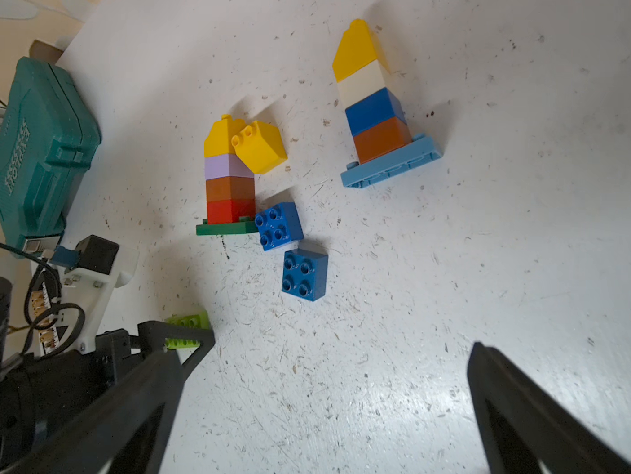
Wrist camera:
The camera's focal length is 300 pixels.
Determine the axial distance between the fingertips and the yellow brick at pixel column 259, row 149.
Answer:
Looks like 188 millimeters.
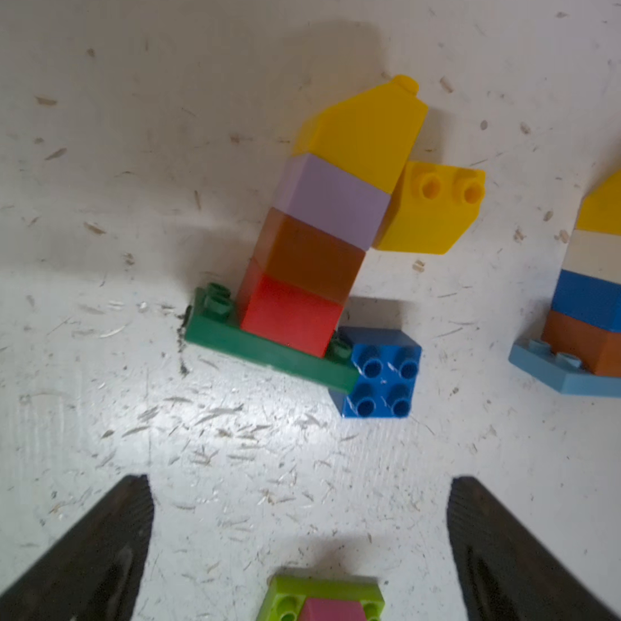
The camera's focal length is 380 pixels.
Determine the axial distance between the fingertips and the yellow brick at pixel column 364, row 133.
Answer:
Looks like 65 millimeters.
